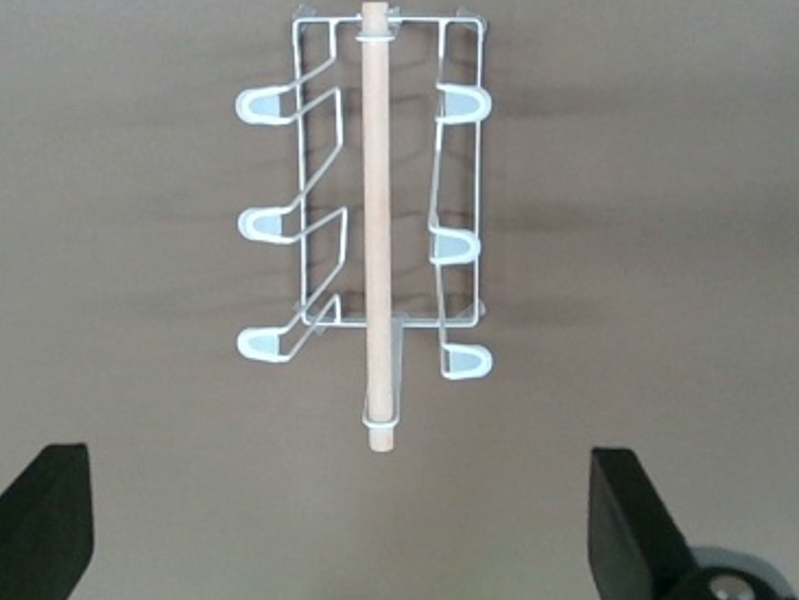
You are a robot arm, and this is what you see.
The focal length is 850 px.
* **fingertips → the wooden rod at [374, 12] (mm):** 299
